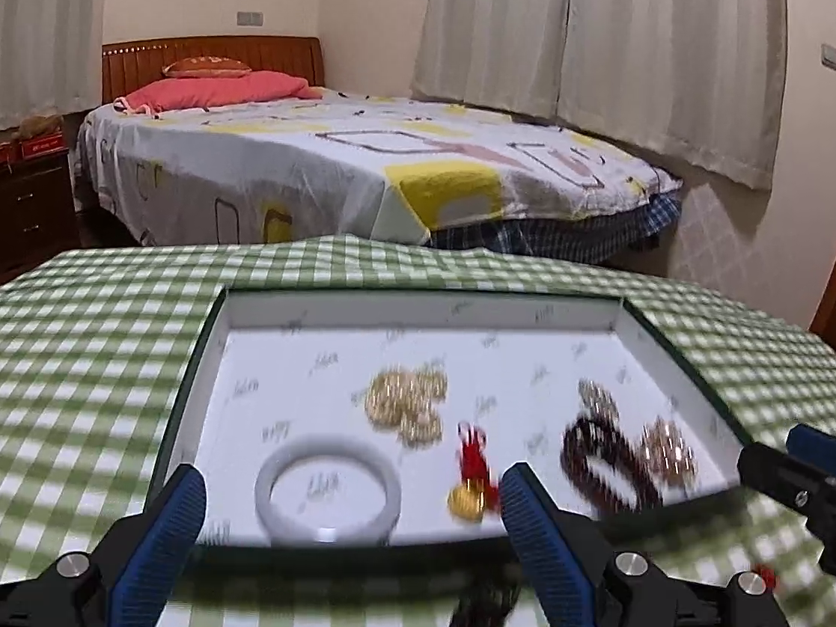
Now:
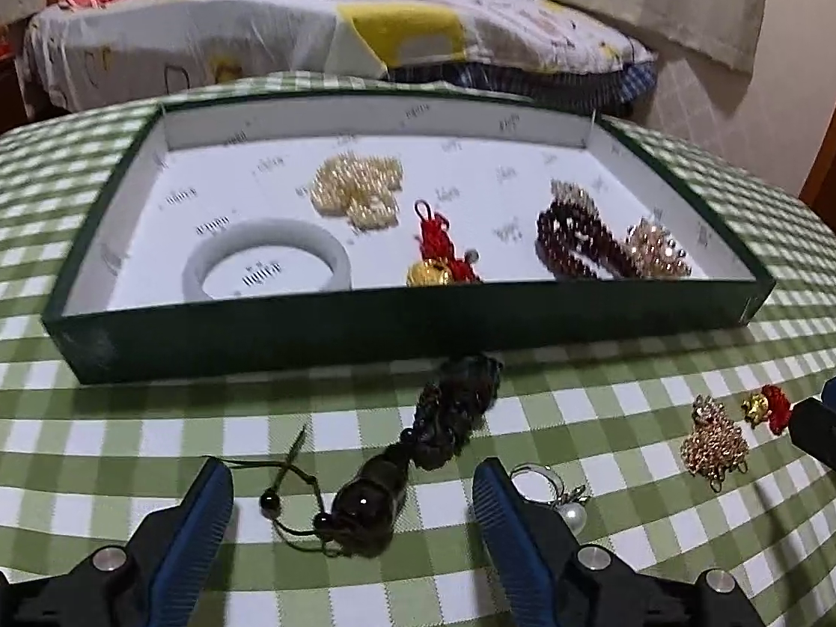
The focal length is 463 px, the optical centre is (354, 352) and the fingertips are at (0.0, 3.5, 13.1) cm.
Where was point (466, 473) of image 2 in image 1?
out of view
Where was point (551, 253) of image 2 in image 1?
[573, 465]
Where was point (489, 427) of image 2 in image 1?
out of view
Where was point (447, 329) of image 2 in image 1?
[478, 559]
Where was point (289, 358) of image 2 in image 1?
[348, 572]
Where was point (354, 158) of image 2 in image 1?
[405, 373]
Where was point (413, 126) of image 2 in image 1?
[456, 321]
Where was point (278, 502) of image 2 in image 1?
out of view
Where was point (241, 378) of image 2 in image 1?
[307, 584]
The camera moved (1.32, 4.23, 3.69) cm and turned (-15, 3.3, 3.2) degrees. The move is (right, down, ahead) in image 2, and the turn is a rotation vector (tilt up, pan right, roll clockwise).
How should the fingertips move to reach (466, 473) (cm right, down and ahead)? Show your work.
Same point in image 1: out of view, so can't triangulate
Depth by eye ≈ 13.7 cm
Right of the camera ≈ 3.5 cm
Down from the camera ≈ 3.7 cm
Offset = (right, down, depth) − fingertips = (3.5, 3.7, 13.7) − (0.0, 3.5, 13.1) = (3.5, 0.2, 0.6) cm
Between the fingers? maybe
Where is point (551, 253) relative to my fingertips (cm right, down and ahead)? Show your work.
Same point in image 1: (573, 465)
Lens distortion: too large to triangulate
Depth by eye ≈ 20.4 cm
Right of the camera ≈ 9.5 cm
Down from the camera ≈ -4.8 cm
Offset = (right, down, depth) − fingertips = (9.5, -4.8, 20.4) − (0.0, 3.5, 13.1) = (9.5, -8.3, 7.3) cm
Between the fingers? no
